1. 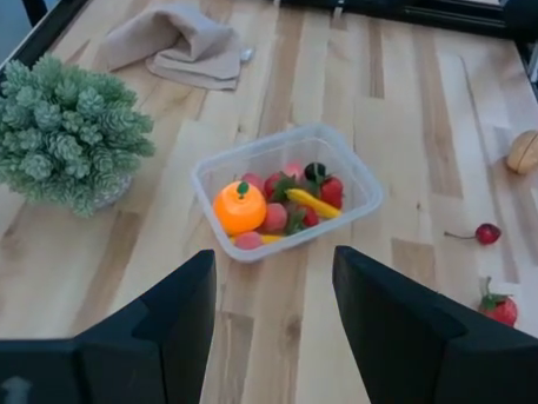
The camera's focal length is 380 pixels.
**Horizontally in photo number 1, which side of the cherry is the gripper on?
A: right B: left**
B

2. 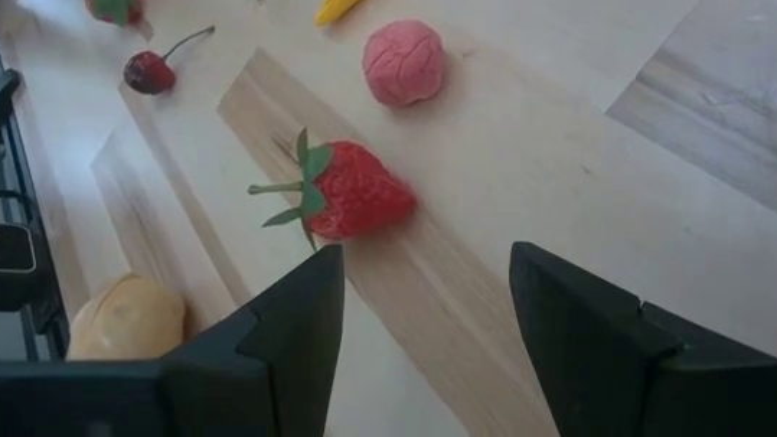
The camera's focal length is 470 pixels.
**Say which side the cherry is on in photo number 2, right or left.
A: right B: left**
B

